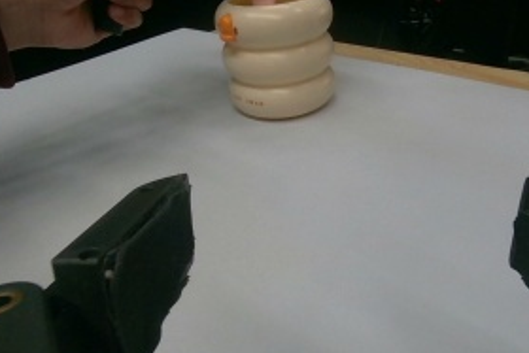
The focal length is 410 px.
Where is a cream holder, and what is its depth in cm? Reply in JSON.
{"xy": [280, 42], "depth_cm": 33.1}
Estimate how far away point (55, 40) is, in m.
0.292
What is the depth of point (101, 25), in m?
0.309
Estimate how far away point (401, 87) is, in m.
0.414
